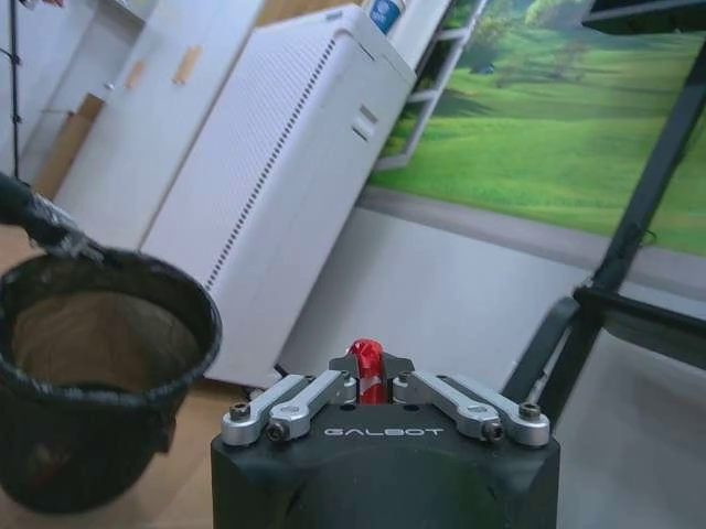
Give the 3D distance separating the spot at <344, 139> and the spot at <487, 179>.
1: 89.0 cm
2: 60.7 cm
3: 41.4 cm
Answer:
3: 41.4 cm
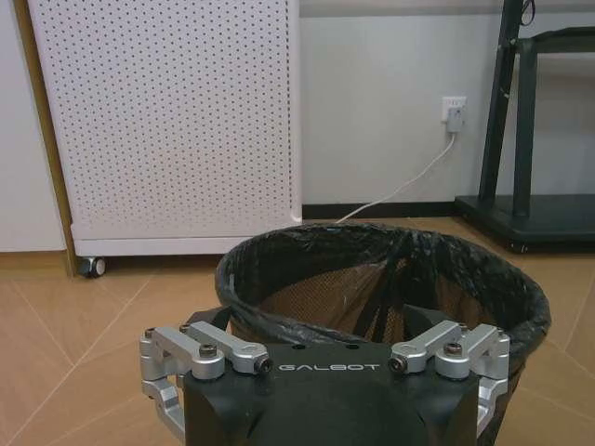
Give the 3D distance separating the wall socket located at <453, 113> and the spot at <99, 352>.
1: 290.3 cm
2: 189.4 cm
3: 123.6 cm
4: 80.7 cm
Answer:
3: 123.6 cm
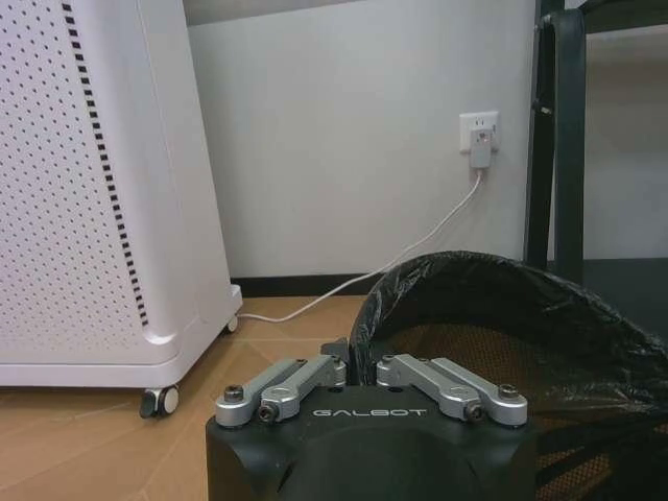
Give the 3D distance separating the spot at <415, 181> and the white appliance located at <105, 197>.
1: 66.3 cm
2: 45.8 cm
Answer:
1: 66.3 cm
